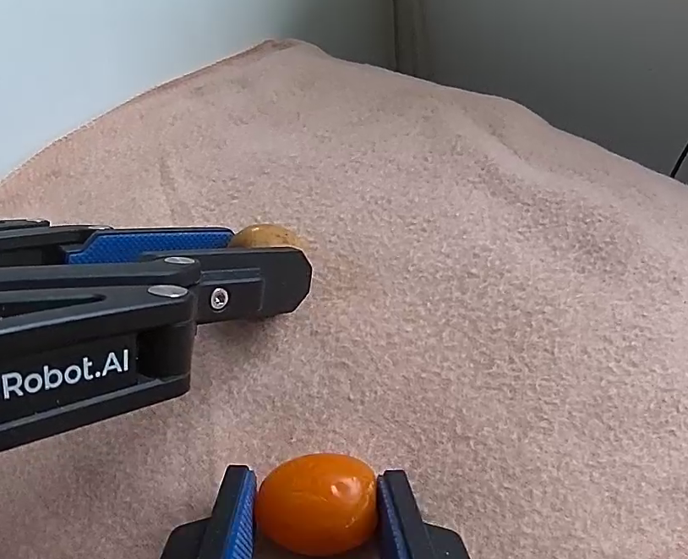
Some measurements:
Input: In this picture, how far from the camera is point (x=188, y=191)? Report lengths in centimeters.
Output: 21.7cm
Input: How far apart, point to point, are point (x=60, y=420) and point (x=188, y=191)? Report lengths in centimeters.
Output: 16.3cm
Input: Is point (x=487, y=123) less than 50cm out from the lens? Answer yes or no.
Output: yes
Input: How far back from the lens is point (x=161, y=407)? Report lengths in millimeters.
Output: 141mm
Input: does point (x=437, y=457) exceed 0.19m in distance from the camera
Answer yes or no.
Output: no
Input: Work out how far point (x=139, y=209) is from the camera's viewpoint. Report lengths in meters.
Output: 0.211m
